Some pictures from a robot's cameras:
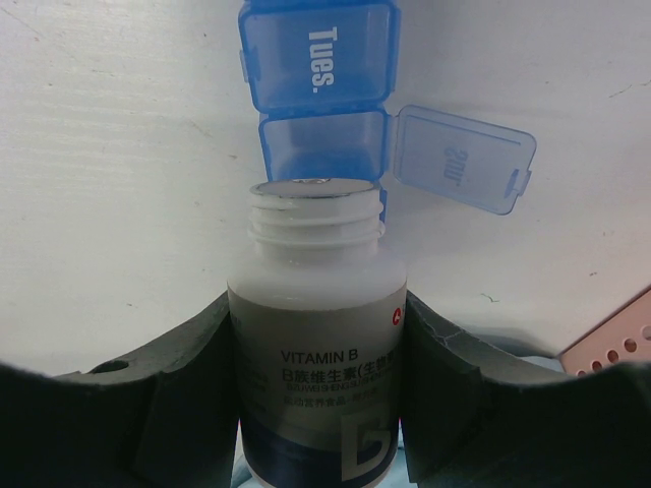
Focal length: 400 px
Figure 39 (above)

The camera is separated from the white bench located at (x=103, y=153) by fourteen centimetres.
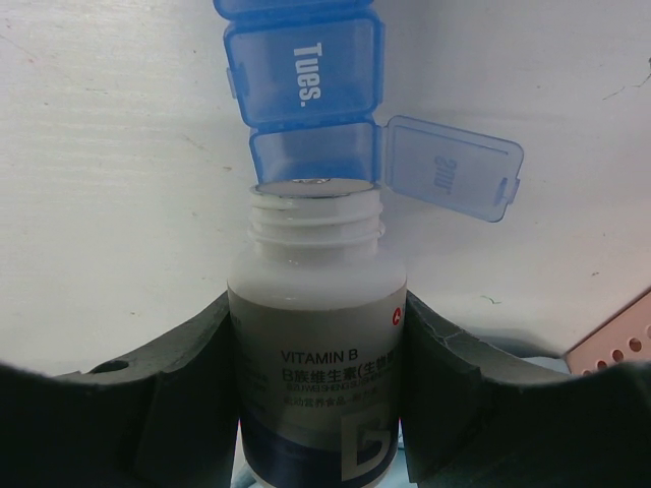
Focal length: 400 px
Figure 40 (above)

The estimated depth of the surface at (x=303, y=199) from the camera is nine centimetres.
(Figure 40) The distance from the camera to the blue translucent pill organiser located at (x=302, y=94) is ten centimetres.
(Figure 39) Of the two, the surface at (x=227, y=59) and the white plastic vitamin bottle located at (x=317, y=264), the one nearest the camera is the white plastic vitamin bottle located at (x=317, y=264).
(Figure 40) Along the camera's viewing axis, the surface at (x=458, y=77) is thirteen centimetres out.
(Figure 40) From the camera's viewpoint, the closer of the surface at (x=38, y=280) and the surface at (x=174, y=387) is the surface at (x=174, y=387).
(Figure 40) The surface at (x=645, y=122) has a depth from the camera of fifteen centimetres.
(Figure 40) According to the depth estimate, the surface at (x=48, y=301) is nineteen centimetres from the camera.
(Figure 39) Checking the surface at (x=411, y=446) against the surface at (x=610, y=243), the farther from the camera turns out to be the surface at (x=610, y=243).
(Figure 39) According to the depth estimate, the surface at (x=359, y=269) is ten centimetres from the camera.
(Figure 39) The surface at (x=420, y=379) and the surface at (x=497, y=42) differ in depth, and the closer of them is the surface at (x=420, y=379).
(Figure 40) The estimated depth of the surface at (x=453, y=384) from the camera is seven centimetres.
